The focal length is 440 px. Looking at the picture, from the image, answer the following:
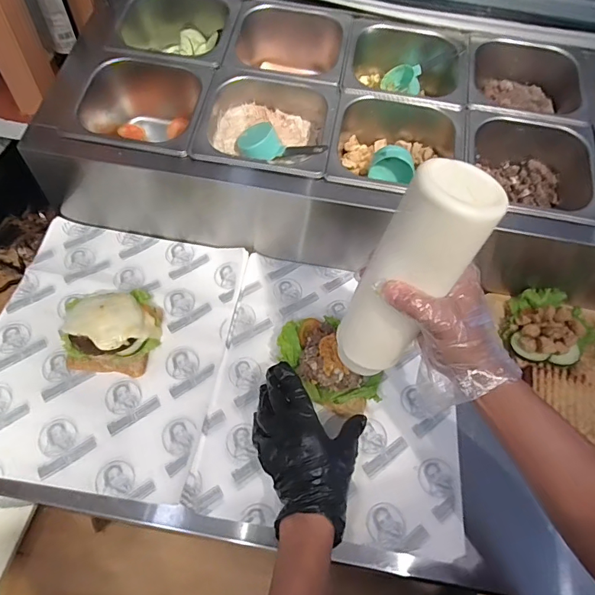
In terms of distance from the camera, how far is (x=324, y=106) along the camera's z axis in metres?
0.611

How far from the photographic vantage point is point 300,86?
0.611m

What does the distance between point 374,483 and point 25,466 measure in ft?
1.298

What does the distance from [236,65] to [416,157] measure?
0.961 feet

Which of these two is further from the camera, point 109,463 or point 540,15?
point 540,15

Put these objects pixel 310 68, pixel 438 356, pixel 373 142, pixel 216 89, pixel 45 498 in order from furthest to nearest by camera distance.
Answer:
1. pixel 310 68
2. pixel 373 142
3. pixel 216 89
4. pixel 45 498
5. pixel 438 356

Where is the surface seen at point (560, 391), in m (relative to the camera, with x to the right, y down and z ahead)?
(0.336, 0.121, 0.557)

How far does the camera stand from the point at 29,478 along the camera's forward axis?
1.575 ft

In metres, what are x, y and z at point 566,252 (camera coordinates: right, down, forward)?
(0.403, -0.067, 0.652)

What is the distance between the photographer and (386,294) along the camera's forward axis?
34.6 centimetres

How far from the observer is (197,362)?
1.861 feet

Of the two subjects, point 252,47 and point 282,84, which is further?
point 252,47

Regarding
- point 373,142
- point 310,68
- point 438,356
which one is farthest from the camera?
point 310,68

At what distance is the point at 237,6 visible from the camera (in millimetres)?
668

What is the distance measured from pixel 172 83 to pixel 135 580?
1204 mm

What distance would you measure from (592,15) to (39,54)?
850mm

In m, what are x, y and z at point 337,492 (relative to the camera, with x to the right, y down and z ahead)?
(0.039, 0.193, 0.430)

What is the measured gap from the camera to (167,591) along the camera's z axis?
1.160m

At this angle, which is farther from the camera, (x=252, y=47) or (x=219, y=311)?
(x=252, y=47)

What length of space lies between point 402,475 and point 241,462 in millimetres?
189

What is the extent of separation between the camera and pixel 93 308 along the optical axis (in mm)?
542

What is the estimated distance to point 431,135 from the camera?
2.057ft

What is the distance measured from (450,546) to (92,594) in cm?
107.2
